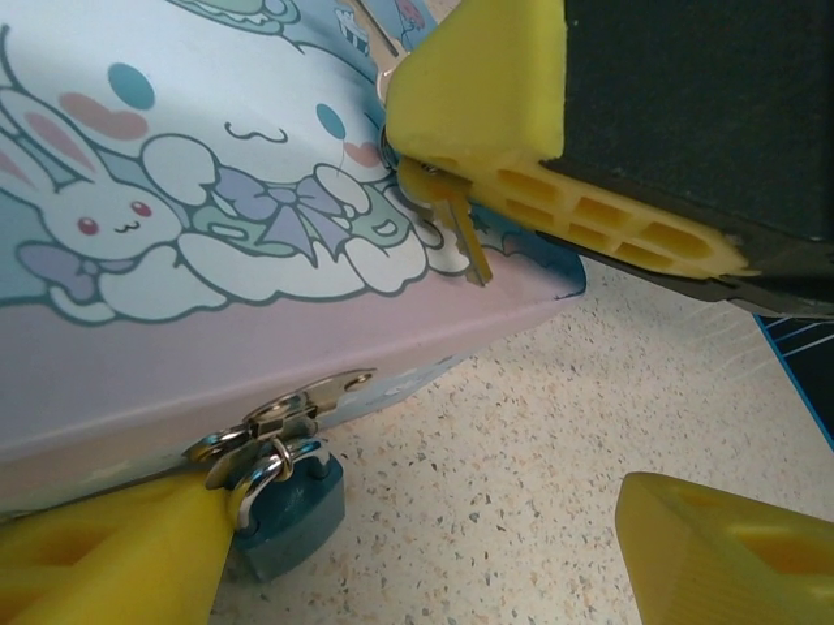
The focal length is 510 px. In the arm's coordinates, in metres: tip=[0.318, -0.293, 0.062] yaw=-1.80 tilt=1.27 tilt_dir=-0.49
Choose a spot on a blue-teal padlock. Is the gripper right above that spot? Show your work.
Blue-teal padlock: pixel (291, 511)
Where the gripper would land: (325, 540)
Offset right in the picture ~ -0.015 m
Offset up in the picture ~ 0.000 m
Picture right, in the arm's axes = (cos(yaw), sin(yaw)) = (cos(-1.80), sin(-1.80)) = (-0.227, -0.974)
Picture up, in the arm's axes = (-sin(yaw), cos(yaw)) = (0.974, -0.227)
Move = offset right * picture right + offset up * picture up = -0.015 * (-0.227, -0.974) + 0.000 * (0.974, -0.227) = (0.003, 0.015) m
Target = tip + move = (0.318, -0.293) + (0.003, 0.015) = (0.321, -0.278) m
Length of the move = sqrt(0.003**2 + 0.015**2) = 0.015 m
Lined up (within 0.02 m)? 0.015 < 0.02, so yes
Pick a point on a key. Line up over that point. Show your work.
Key: pixel (463, 240)
Where the gripper would land: (325, 540)
Offset right in the picture ~ -0.017 m (as if seen from straight overhead; perspective puts the point's pixel right of the landing spot)
Offset up in the picture ~ 0.031 m
Picture right, in the arm's axes = (cos(yaw), sin(yaw)) = (cos(-1.80), sin(-1.80)) = (-0.227, -0.974)
Picture up, in the arm's axes = (-sin(yaw), cos(yaw)) = (0.974, -0.227)
Move = offset right * picture right + offset up * picture up = -0.017 * (-0.227, -0.974) + 0.031 * (0.974, -0.227) = (0.034, 0.010) m
Target = tip + move = (0.318, -0.293) + (0.034, 0.010) = (0.352, -0.283) m
Length of the move = sqrt(0.034**2 + 0.010**2) = 0.035 m
Lined up before the move (within 0.02 m)? 0.035 >= 0.02, so no
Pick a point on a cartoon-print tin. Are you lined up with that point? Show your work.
Cartoon-print tin: pixel (197, 246)
Where the gripper would land: (325, 540)
Offset right in the picture ~ -0.054 m
Offset up in the picture ~ 0.012 m
Picture right, in the arm's axes = (cos(yaw), sin(yaw)) = (cos(-1.80), sin(-1.80)) = (-0.227, -0.974)
Picture up, in the arm's axes = (-sin(yaw), cos(yaw)) = (0.974, -0.227)
Move = offset right * picture right + offset up * picture up = -0.054 * (-0.227, -0.974) + 0.012 * (0.974, -0.227) = (0.024, 0.050) m
Target = tip + move = (0.318, -0.293) + (0.024, 0.050) = (0.342, -0.243) m
Length of the move = sqrt(0.024**2 + 0.050**2) = 0.055 m
Lined up (within 0.02 m)? 0.055 >= 0.02, so no
